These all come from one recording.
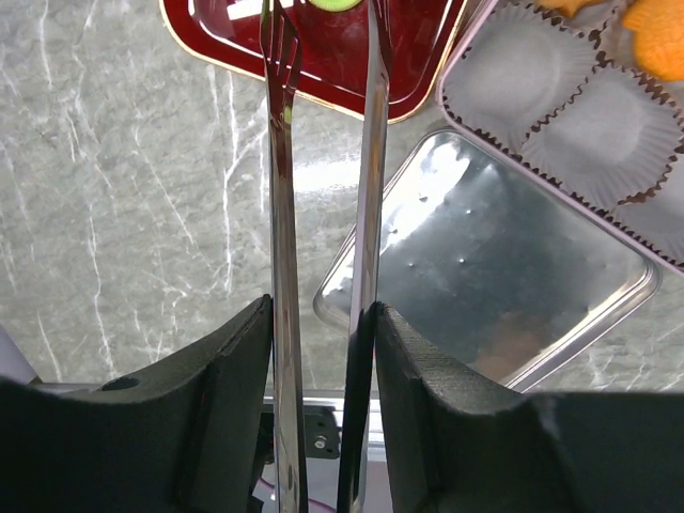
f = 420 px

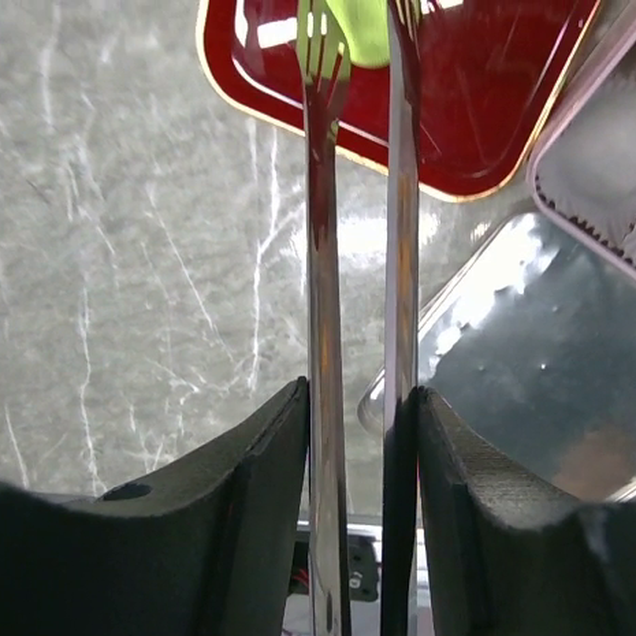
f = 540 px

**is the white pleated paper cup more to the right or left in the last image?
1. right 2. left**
1

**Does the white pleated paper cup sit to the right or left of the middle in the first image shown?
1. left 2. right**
2

